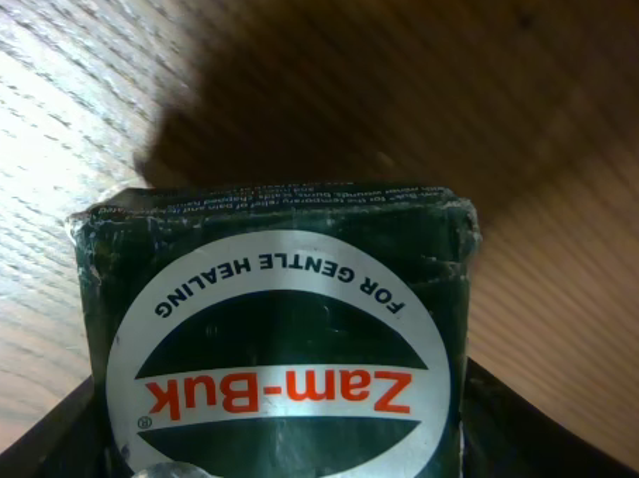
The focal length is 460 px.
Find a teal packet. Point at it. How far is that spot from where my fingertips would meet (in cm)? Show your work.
Where the fingertips would meet: at (263, 390), depth: about 9.5 cm
Teal packet: at (276, 294), depth: about 6.5 cm
Ahead = object depth - fingertip depth = 6.5 - 9.5 = -3.0 cm
Right of the fingertips: about 0.2 cm
Down from the fingertips: about -2.5 cm
Total distance = sqrt(ahead^2 + right^2 + down^2) = sqrt((-3.0)^2 + 0.2^2 + (-2.5)^2) = 3.9 cm
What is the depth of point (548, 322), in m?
0.133
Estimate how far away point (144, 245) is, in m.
0.065
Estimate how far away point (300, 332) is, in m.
0.066
